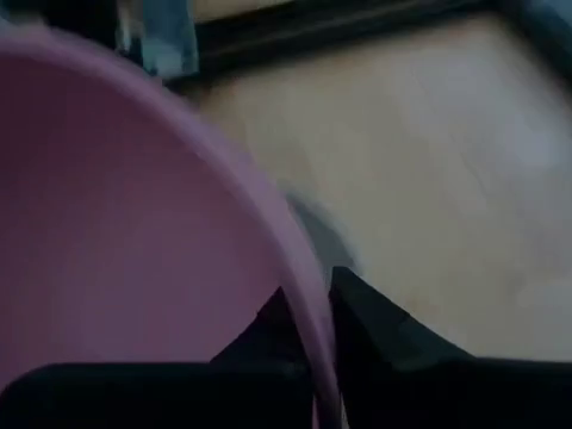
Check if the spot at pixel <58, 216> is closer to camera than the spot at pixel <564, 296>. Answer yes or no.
Yes
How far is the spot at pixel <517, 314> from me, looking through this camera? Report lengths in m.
0.241
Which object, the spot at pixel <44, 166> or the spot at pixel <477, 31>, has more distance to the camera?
spot at pixel <477, 31>
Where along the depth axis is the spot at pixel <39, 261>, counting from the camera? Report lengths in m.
0.138
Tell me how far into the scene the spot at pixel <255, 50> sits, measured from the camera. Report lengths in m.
0.377
